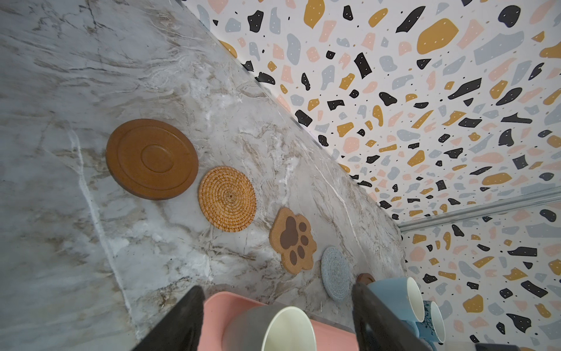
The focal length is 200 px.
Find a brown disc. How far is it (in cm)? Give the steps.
Pixel: (150, 156)
Edge pixels: (152, 119), (152, 199)
Apparent span = 199 - 119 = 80 px
Actual span ≈ 11.0 cm
Distance = focal length · actual span / apparent span = 200 · 11.0 / 80 = 27.5 cm
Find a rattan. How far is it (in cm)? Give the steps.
Pixel: (226, 193)
Edge pixels: (227, 166), (227, 231)
Apparent span = 231 - 166 = 65 px
Actual span ≈ 10.5 cm
Distance = focal length · actual span / apparent span = 200 · 10.5 / 65 = 32.3 cm
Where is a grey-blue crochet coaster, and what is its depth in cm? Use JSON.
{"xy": [336, 272], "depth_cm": 45.0}
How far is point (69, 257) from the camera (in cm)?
19.5
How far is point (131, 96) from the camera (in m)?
0.284
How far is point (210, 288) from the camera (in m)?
0.271
